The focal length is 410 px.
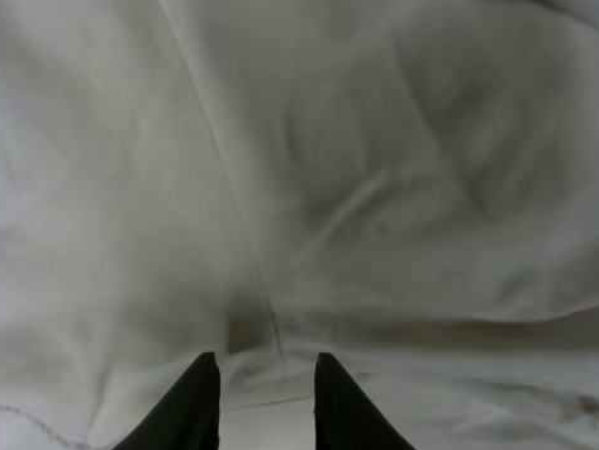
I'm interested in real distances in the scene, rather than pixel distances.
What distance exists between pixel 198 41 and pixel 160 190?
3.7 centimetres

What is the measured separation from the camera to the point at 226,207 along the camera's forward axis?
10.8cm

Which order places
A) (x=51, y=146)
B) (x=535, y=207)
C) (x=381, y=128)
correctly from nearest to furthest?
1. (x=51, y=146)
2. (x=381, y=128)
3. (x=535, y=207)

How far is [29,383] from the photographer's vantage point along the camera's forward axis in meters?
0.12

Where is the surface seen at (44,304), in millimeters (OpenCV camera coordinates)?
(-71, 22, 109)

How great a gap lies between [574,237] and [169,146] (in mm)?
129

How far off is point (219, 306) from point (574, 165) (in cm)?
11.4

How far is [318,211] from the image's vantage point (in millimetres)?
115

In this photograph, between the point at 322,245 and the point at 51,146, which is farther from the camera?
the point at 322,245

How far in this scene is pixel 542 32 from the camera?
10.7cm

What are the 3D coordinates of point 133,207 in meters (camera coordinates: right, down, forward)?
(-0.042, -0.004, 0.102)

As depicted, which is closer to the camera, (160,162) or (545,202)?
(160,162)

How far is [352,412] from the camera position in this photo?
66 millimetres

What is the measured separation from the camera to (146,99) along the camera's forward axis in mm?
90

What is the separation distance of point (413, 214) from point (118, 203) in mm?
82

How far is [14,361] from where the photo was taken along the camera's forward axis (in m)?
0.12

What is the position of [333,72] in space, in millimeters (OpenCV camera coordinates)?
(8, -36, 98)

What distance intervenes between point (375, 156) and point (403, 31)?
0.03 metres

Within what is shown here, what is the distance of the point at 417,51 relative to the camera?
0.10 metres

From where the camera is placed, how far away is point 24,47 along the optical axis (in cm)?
7.8

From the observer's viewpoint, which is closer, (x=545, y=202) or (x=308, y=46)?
(x=308, y=46)

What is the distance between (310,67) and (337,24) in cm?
1.1

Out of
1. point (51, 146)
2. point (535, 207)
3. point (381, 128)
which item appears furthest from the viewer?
point (535, 207)
